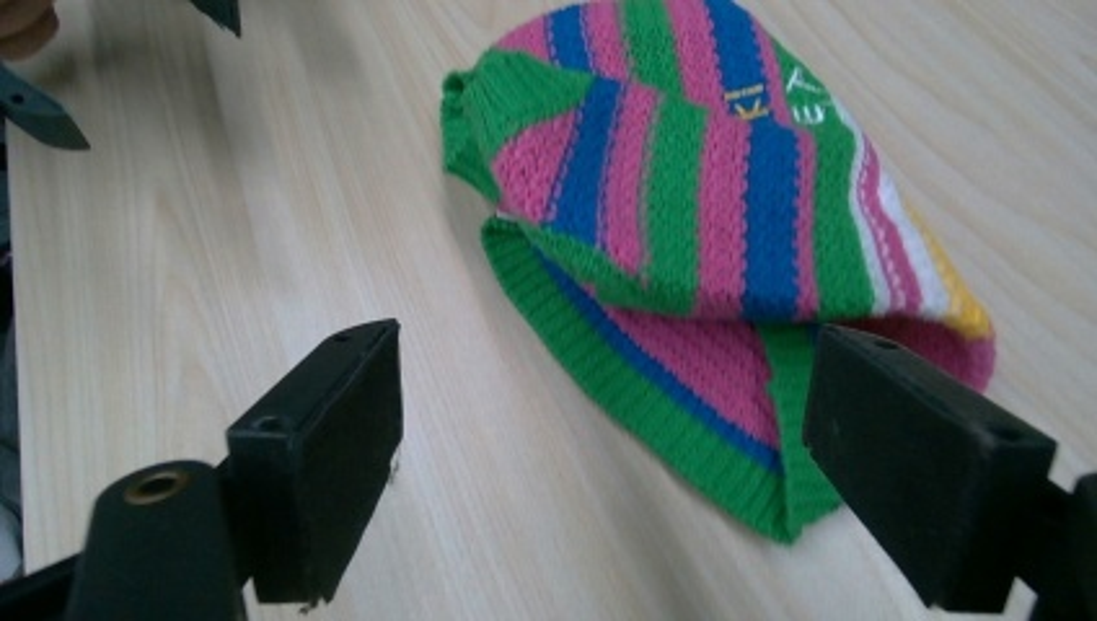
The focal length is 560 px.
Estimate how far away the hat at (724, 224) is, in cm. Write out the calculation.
Actual size: about 12.5 cm
Endpoints: (556, 359), (851, 123)
Size in the image = sqrt((851 - 556)^2 + (359 - 123)^2) = 378 px
Depth = focal length * actual size / size in the image = 560 * 12.5 / 378 = 18.5 cm
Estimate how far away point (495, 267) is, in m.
0.206
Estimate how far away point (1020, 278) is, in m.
0.178
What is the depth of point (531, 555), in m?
0.171
